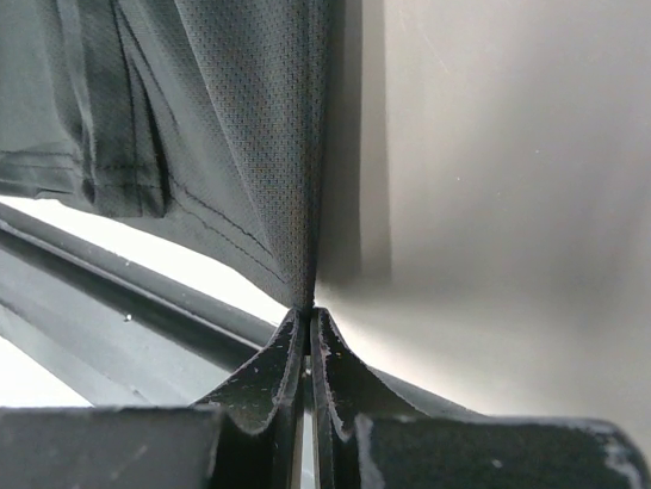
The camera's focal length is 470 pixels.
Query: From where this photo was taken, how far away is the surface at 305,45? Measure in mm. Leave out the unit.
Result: 105
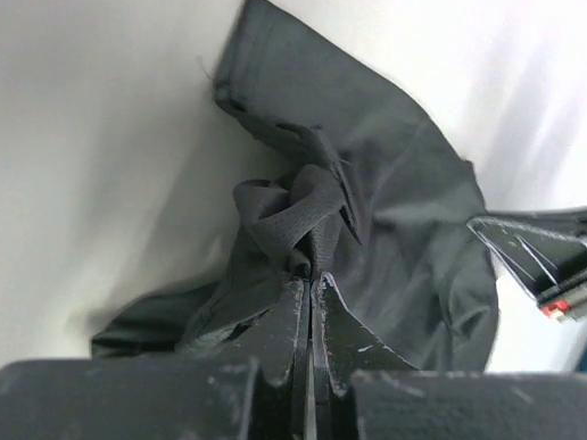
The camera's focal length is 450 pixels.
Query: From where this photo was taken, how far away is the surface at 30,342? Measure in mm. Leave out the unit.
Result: 222
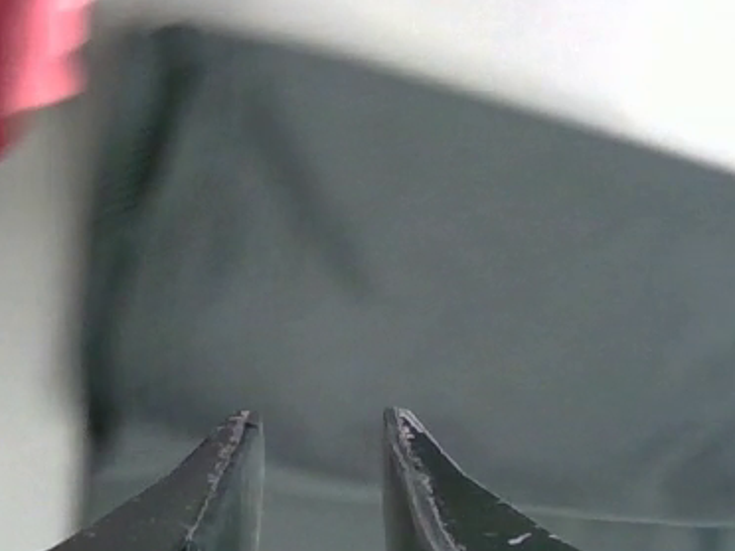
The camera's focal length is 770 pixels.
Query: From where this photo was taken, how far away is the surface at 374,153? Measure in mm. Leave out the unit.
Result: 210
